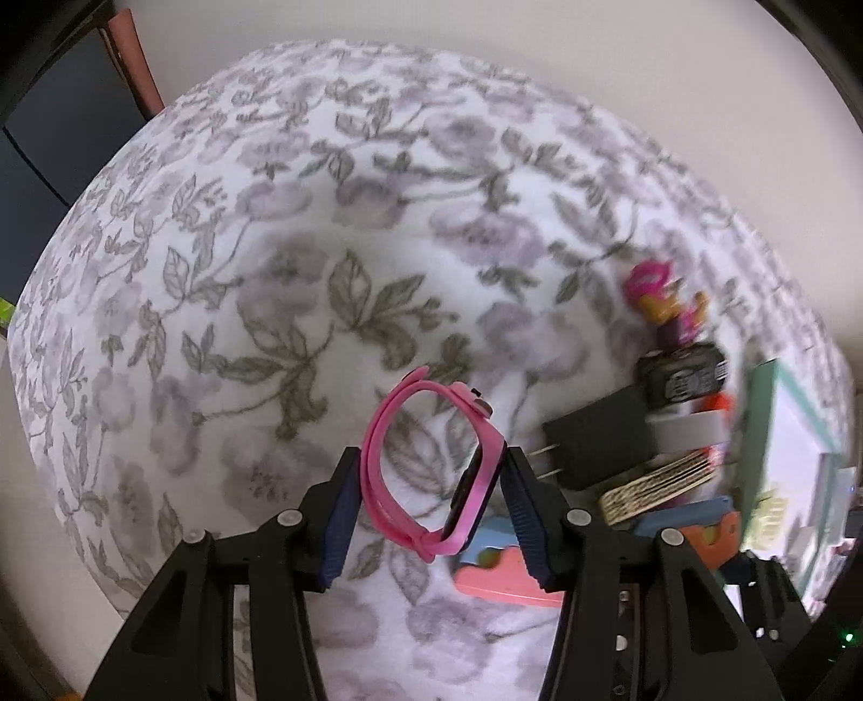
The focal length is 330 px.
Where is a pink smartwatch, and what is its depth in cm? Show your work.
Pixel: (391, 519)
Edge pixels: (364, 437), (491, 493)
Size in the image = √((491 − 364)² + (493 − 437)²) = 139 px
Physical size ≈ 4.8 cm
Distance = focal length × physical size / size in the image = 330 × 4.8 / 139 = 11.4 cm
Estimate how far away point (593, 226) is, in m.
0.241
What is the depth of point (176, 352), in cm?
20.2
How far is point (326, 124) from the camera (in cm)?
27.5
